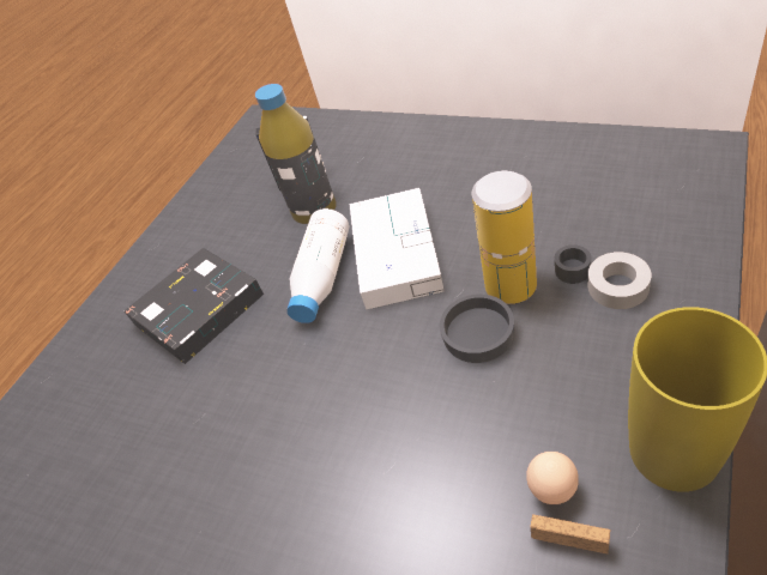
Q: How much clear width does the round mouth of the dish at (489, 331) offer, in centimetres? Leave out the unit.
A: 6.3
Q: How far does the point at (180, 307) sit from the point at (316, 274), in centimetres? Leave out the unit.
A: 15.5
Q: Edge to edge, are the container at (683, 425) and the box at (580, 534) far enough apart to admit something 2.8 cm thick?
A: Yep
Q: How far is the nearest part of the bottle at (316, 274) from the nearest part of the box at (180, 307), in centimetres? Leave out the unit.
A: 4.1
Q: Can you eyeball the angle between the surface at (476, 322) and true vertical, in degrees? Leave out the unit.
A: 90
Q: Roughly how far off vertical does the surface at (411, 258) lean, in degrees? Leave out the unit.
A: 90
